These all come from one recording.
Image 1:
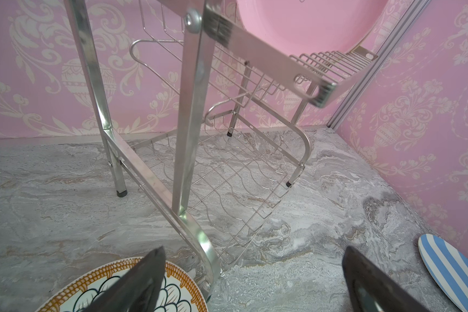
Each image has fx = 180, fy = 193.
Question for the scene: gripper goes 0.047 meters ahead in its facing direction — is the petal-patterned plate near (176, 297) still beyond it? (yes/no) yes
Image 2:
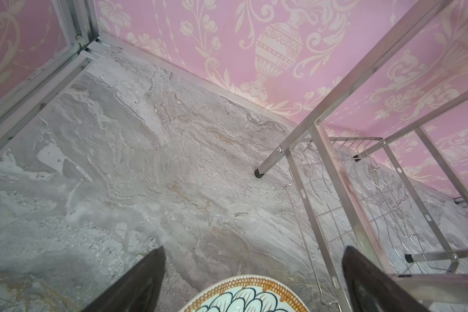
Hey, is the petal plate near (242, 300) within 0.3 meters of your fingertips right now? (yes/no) yes
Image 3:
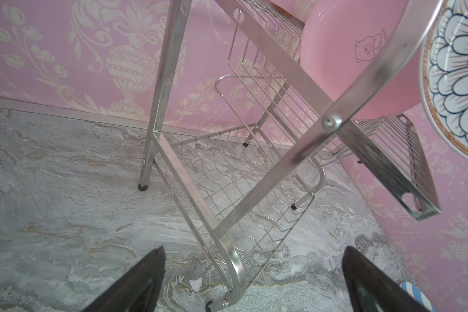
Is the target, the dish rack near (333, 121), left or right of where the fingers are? Right!
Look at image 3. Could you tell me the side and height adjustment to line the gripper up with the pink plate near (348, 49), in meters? 0.146 meters right and 0.094 meters up should do it.
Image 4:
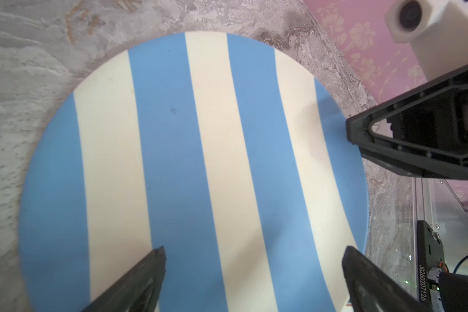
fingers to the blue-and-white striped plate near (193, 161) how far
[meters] approx 0.061 meters
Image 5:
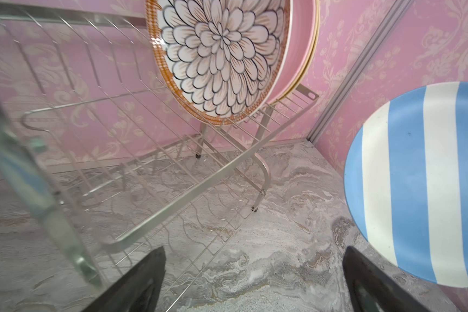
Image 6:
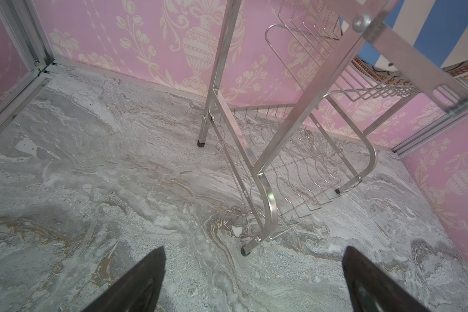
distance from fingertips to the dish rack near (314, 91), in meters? I'd put it at 0.122 meters.
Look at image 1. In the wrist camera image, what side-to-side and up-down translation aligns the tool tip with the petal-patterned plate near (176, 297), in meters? I'd say 0.109 meters left and 0.202 meters down.
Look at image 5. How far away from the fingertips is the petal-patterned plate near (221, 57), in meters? My estimate: 0.222 meters.
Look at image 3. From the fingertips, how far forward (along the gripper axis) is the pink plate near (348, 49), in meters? Roughly 0.248 meters ahead of the tips.
